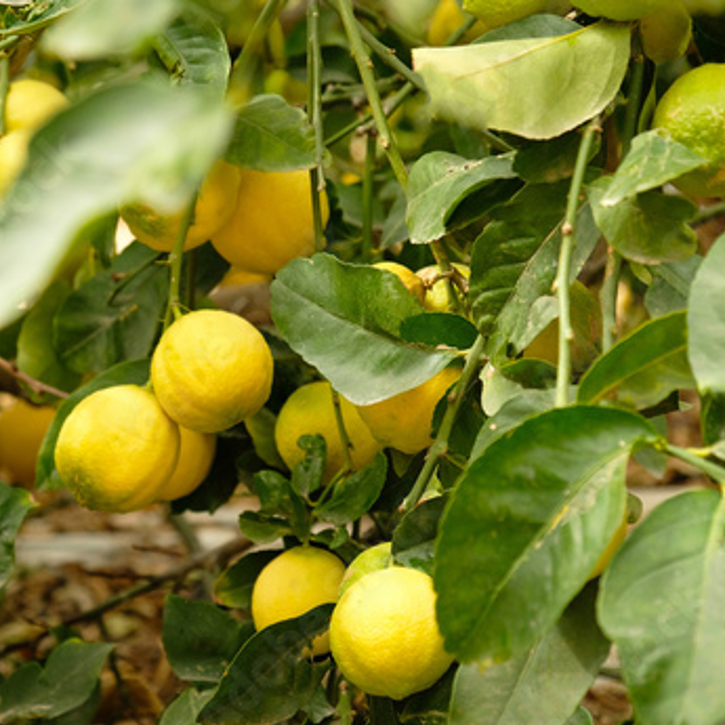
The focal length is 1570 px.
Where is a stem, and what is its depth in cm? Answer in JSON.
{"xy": [566, 265], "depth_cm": 70.6}
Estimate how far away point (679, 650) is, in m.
0.588
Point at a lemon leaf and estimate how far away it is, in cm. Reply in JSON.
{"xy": [526, 80], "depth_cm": 76.2}
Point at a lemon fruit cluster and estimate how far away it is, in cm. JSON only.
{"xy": [164, 415], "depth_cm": 91.5}
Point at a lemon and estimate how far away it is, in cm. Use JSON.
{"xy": [389, 633], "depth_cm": 72.0}
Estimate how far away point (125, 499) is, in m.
0.909
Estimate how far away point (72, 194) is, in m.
0.460
